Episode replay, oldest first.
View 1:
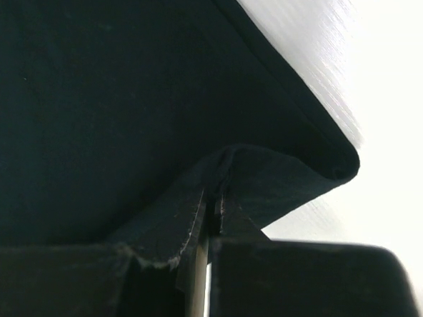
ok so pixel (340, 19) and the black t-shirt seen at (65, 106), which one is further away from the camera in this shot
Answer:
the black t-shirt seen at (65, 106)
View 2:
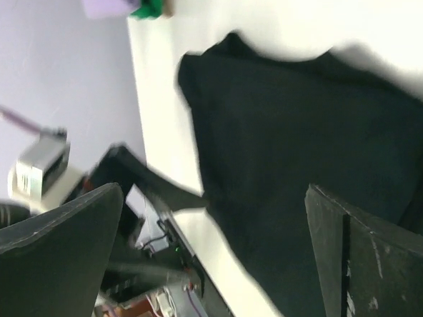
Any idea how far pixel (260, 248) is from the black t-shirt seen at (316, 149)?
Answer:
about 5.3 in
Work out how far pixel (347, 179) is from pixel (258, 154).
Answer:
about 3.6 in
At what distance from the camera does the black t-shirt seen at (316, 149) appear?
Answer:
about 8.5 in
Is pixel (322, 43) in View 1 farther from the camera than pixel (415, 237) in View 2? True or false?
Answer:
true
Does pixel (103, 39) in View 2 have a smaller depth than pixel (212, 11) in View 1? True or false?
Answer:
false
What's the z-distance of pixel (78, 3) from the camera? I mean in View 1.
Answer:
about 7.7 in
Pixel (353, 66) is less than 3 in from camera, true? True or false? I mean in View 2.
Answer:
false
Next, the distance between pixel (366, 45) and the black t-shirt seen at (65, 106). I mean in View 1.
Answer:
about 8.4 in
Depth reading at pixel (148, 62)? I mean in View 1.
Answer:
about 7.9 in
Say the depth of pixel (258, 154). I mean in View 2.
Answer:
about 10.8 in
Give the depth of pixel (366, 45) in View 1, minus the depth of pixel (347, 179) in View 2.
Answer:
-1.5 in
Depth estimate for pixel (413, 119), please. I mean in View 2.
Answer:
about 6.0 in
